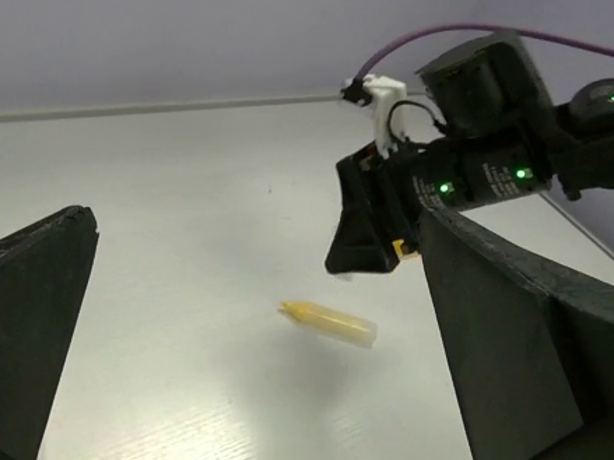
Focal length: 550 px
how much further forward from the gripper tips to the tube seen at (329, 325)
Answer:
~13.9 centimetres
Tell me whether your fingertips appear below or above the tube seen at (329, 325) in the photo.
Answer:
above
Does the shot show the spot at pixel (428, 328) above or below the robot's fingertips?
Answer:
below
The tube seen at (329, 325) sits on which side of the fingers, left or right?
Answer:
right
